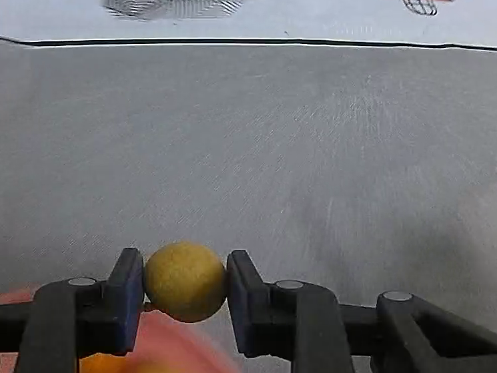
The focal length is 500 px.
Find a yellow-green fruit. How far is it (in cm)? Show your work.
Position in the image: (184, 274)
Edge pixels: (185, 241), (185, 321)
Apparent span = 321 - 241 = 80 px
Physical span ~ 2.2 cm
Distance from the camera = focal length * physical span / apparent span = 500 * 2.2 / 80 = 13.8 cm
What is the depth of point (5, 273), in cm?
26.9
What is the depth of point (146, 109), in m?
0.335
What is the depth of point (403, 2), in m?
0.392
